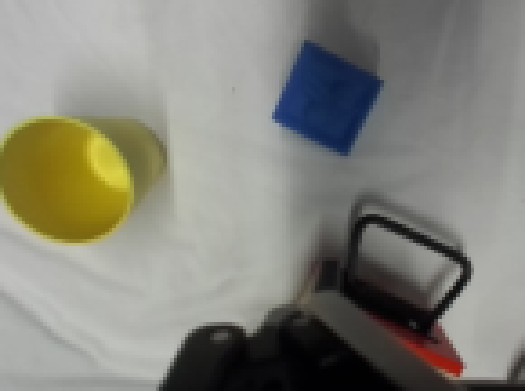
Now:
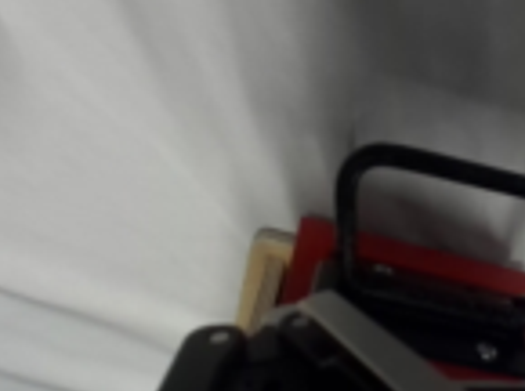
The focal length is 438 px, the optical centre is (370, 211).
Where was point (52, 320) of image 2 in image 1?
[104, 375]
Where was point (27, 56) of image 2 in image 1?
[180, 234]
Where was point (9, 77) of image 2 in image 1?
[165, 241]
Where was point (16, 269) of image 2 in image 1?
[101, 338]
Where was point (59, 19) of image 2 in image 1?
[205, 224]
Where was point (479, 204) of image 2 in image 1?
hidden
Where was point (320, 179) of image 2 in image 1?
hidden
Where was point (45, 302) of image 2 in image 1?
[107, 362]
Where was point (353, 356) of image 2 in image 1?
on the gripper
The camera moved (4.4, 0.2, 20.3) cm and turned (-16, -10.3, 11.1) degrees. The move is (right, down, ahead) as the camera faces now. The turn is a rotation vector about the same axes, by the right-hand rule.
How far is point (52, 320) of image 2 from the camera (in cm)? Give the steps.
Match in image 1: (104, 375)
Lens distortion: small
With the camera's turn undone = (104, 375) rotated by (16, 10.3, -11.1) degrees = (235, 272)
Parallax in x = 235 - 52 = 183 px
Pixels from centre = 235 - 370 = -135 px
Depth = (focal length · move right - pixels from centre · move ahead) / parallax = (438 · 4.4 - (-135) · 20.3) / 183 = (1927.2 - (-2740.5)) / 183 = 4667.7 / 183 = 25.5 cm
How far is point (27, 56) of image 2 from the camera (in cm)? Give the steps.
Match in image 1: (180, 234)
Lens distortion: small
With the camera's turn undone = (180, 234) rotated by (16, 10.3, -11.1) degrees = (262, 140)
Parallax in x = 262 - 27 = 235 px
Pixels from centre = 262 - 370 = -108 px
Depth = (focal length · move right - pixels from centre · move ahead) / parallax = (438 · 4.4 - (-108) · 20.3) / 235 = (1927.2 - (-2192.4)) / 235 = 4119.6 / 235 = 17.5 cm
